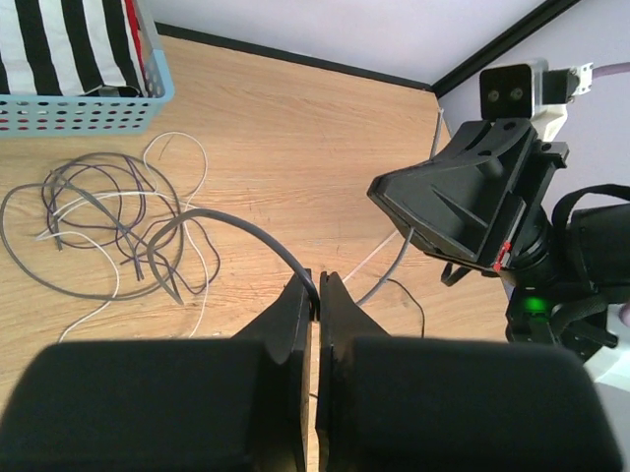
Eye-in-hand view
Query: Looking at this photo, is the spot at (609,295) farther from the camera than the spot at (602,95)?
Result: No
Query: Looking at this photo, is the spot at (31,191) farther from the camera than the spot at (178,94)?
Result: No
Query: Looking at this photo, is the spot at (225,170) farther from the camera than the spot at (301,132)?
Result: No
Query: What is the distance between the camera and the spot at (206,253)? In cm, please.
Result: 45.7
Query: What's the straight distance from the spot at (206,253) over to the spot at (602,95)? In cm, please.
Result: 73.7
